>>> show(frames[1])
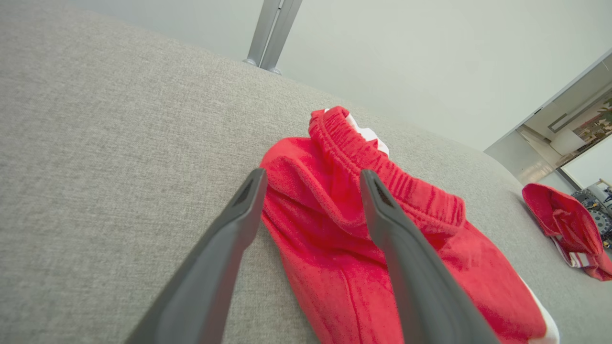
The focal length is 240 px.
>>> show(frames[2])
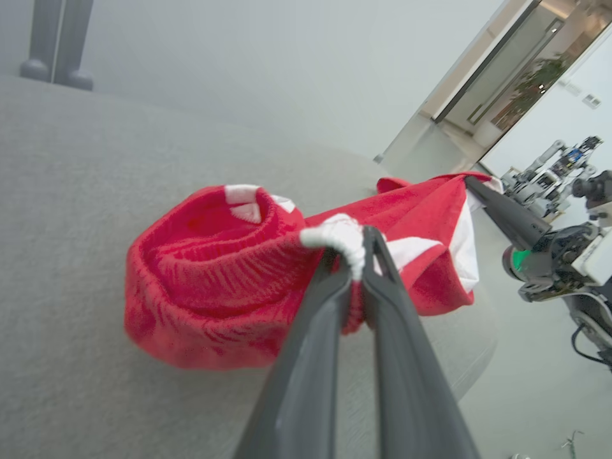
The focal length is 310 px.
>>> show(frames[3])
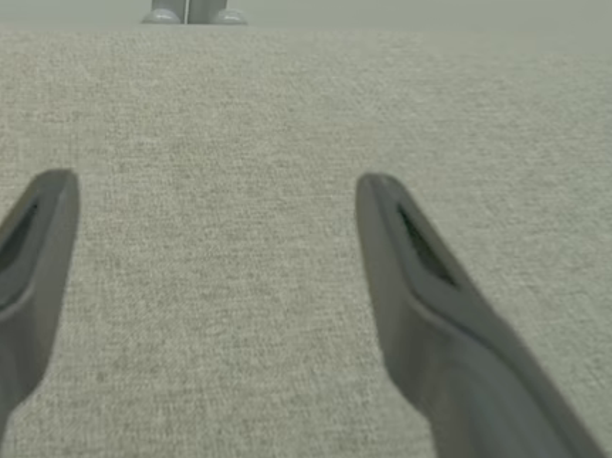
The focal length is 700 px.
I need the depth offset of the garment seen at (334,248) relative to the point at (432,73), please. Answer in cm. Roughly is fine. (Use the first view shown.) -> about -54 centimetres
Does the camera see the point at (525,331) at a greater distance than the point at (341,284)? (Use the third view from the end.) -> yes
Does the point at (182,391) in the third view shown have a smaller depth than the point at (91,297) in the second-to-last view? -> yes
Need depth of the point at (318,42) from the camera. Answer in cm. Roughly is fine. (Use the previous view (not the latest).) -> about 75 centimetres
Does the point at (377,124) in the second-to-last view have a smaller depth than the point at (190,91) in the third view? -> no
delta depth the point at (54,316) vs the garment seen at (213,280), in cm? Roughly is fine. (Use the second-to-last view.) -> about 9 centimetres
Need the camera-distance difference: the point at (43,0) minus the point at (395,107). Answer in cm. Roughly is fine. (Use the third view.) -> about 30 centimetres
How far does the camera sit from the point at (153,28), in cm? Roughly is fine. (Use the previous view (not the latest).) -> about 60 centimetres
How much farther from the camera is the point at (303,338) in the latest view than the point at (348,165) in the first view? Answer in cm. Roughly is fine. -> 6 centimetres
